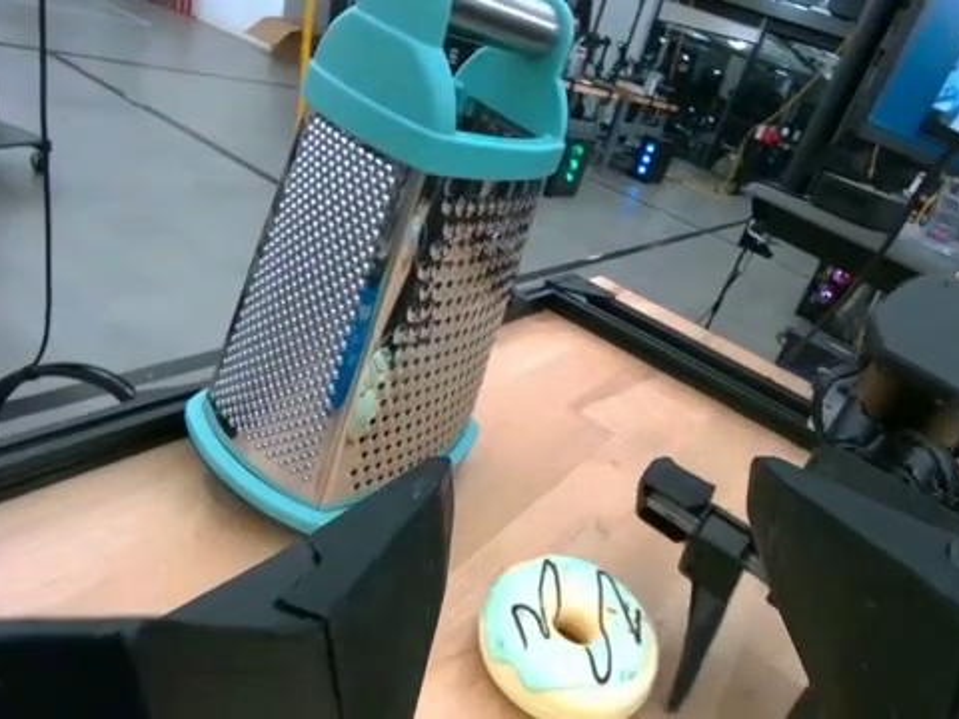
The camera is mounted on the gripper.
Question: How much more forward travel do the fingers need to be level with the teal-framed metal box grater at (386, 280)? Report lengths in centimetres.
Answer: 15.7

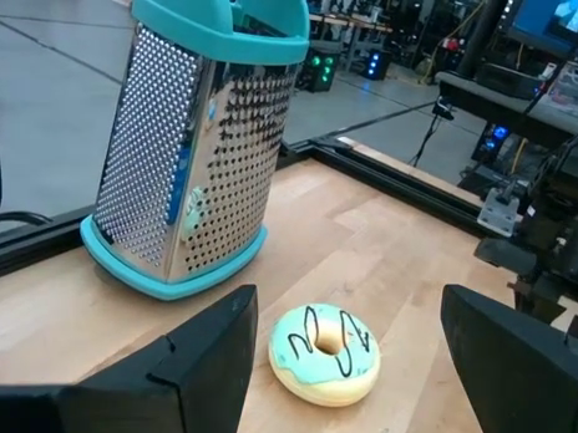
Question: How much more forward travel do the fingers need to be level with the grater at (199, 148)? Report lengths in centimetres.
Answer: 16.0

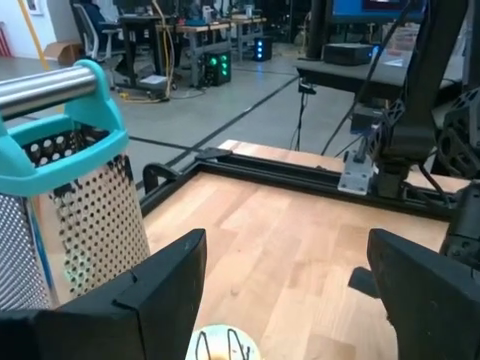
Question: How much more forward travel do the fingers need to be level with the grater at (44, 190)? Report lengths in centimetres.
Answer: 11.2

